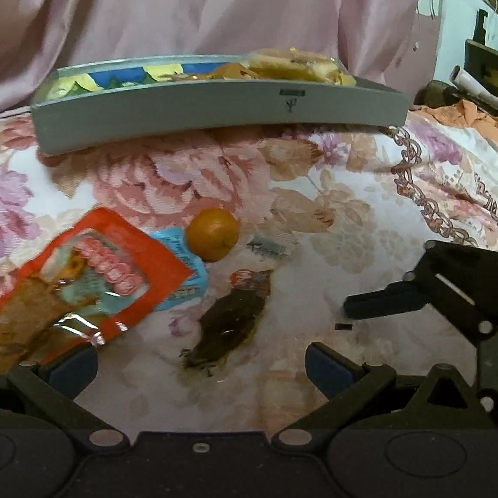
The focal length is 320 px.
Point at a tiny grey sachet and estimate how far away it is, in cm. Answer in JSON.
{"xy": [266, 246], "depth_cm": 23.3}
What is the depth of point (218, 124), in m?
0.211
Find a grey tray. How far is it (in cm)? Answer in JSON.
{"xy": [219, 104], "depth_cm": 19.8}
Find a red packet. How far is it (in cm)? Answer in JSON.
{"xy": [77, 281], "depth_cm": 16.0}
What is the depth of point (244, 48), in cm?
47.5
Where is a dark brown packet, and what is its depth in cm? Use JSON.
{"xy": [232, 319], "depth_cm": 18.4}
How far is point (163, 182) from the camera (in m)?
0.245
